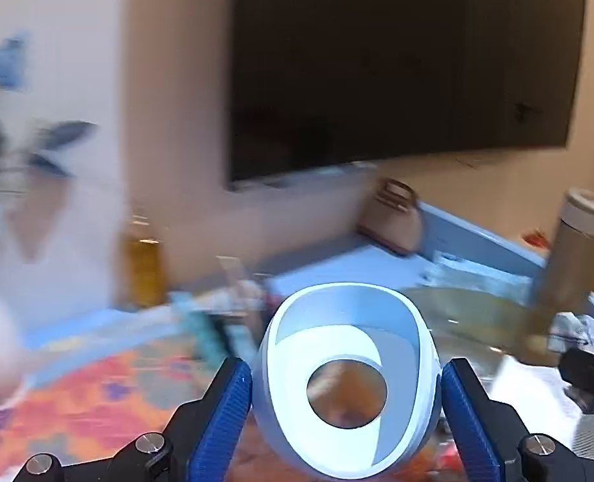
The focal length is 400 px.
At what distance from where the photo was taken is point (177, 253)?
0.512 m

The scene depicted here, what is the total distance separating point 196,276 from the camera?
0.543 meters

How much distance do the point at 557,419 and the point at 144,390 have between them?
391mm

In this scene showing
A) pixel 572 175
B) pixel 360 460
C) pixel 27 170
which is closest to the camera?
pixel 360 460

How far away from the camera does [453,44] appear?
50.5cm

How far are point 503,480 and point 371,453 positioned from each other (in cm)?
5.3

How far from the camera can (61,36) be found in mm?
318

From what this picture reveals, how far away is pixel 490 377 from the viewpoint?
0.354 metres

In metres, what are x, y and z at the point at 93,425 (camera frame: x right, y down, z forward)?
(-0.191, 0.163, 0.304)

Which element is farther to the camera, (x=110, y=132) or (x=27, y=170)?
(x=110, y=132)

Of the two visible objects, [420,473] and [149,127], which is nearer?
[420,473]

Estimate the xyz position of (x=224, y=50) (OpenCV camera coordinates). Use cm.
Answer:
(-9.0, -22.6, 43.4)

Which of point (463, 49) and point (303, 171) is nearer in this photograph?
point (303, 171)

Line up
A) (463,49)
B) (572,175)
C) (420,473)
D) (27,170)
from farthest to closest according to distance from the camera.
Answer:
1. (572,175)
2. (463,49)
3. (27,170)
4. (420,473)

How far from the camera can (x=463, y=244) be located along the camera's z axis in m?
0.562

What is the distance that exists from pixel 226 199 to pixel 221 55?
188 mm

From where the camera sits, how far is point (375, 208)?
2.146 feet

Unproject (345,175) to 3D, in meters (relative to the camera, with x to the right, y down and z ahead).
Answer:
(0.077, -0.106, 0.633)

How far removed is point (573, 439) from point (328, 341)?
295 millimetres

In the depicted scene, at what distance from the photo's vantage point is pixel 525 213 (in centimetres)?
109.1

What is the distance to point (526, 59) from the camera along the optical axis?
2.073ft

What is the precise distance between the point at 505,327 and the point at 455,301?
0.227 feet

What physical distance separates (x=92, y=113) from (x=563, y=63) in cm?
96.5
